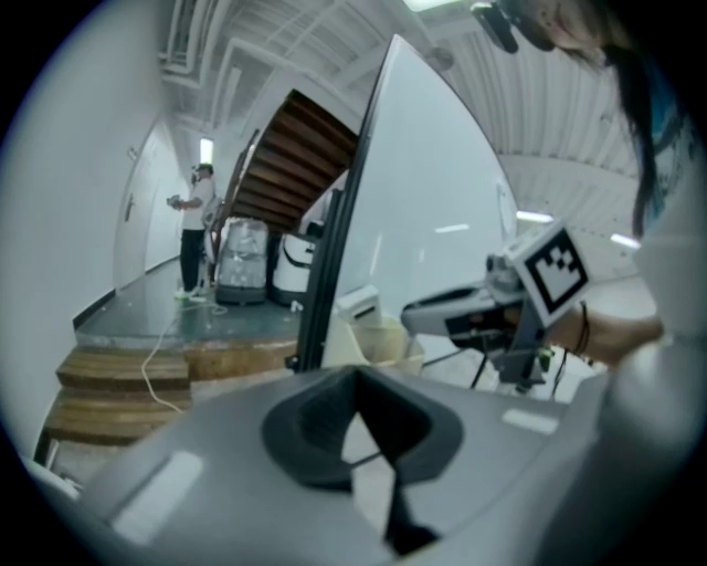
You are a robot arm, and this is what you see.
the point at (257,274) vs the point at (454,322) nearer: the point at (454,322)
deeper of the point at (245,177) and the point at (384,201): the point at (245,177)
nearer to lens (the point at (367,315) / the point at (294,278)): the point at (367,315)
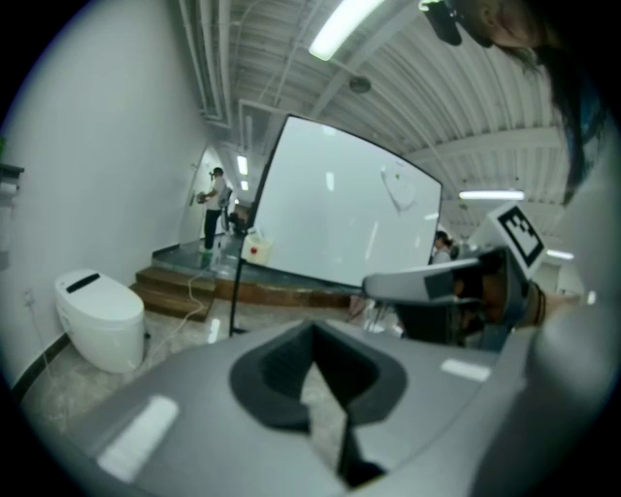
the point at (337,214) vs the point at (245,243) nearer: the point at (245,243)
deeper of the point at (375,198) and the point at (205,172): the point at (205,172)
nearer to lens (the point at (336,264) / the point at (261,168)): the point at (336,264)
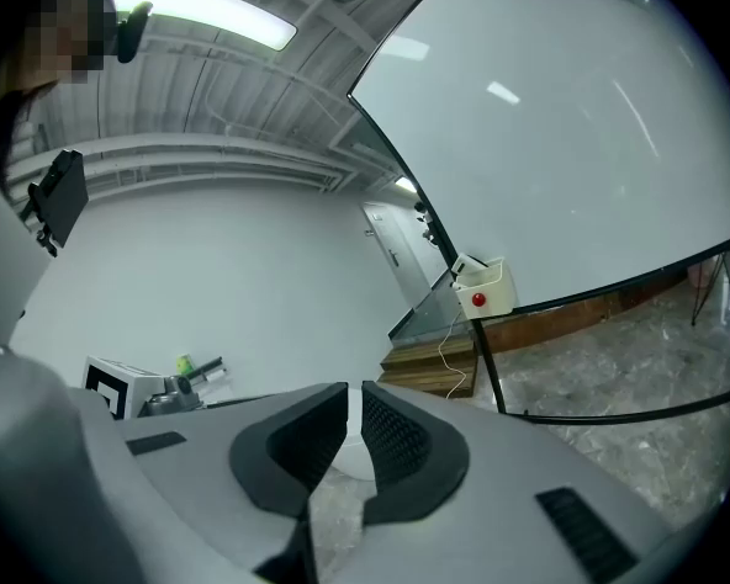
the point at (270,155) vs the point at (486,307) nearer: the point at (486,307)
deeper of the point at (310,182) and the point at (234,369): the point at (310,182)
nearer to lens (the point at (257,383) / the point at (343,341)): the point at (257,383)
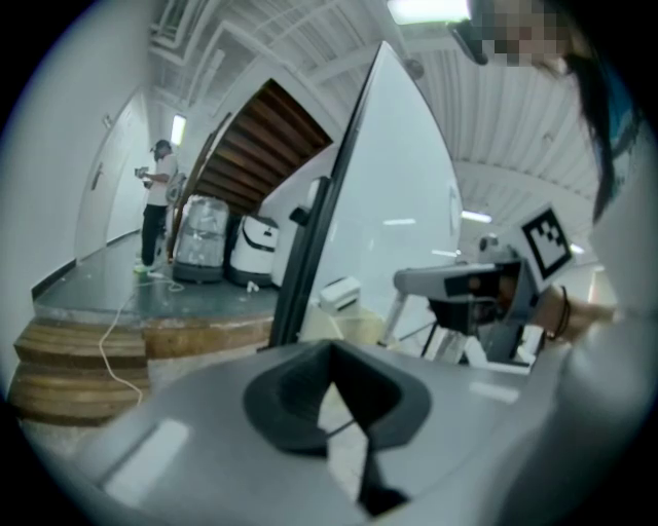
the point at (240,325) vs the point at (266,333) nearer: the point at (240,325)
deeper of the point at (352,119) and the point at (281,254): the point at (281,254)
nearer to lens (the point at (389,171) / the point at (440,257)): the point at (389,171)
